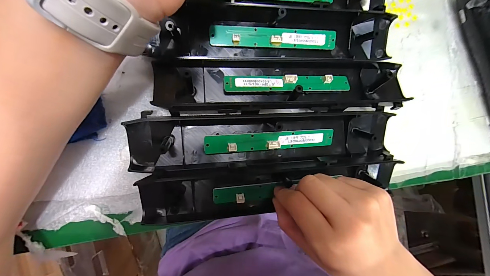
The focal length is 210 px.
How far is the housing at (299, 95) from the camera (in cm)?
22.2
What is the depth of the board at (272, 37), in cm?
22.7
